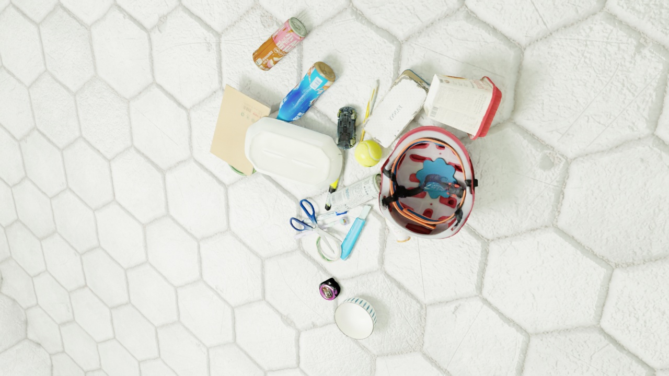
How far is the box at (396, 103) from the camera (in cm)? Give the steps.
Opposite edges: (420, 77), (373, 139)
Real size across the line of sight ≈ 17.5 cm
Size in the image = sqrt((420 - 373)^2 + (139 - 77)^2) = 78 px
Focal length ≈ 480 px
Depth = focal length * real size / size in the image = 480 * 17.5 / 78 = 107.7 cm
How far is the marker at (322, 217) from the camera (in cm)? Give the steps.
Opposite edges: (303, 220), (347, 213)
Real size across the line of sight ≈ 12.1 cm
Size in the image = sqrt((347 - 303)^2 + (220 - 213)^2) = 45 px
Depth = focal length * real size / size in the image = 480 * 12.1 / 45 = 129.1 cm
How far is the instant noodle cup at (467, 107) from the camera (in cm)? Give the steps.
Opposite edges: (429, 87), (495, 114)
Real size across the line of sight ≈ 14.5 cm
Size in the image = sqrt((495 - 429)^2 + (114 - 87)^2) = 71 px
Depth = focal length * real size / size in the image = 480 * 14.5 / 71 = 98.0 cm
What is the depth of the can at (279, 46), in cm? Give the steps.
Opposite edges: (257, 66), (302, 22)
Real size across the line of sight ≈ 15.3 cm
Size in the image = sqrt((302 - 257)^2 + (66 - 22)^2) = 63 px
Depth = focal length * real size / size in the image = 480 * 15.3 / 63 = 116.6 cm
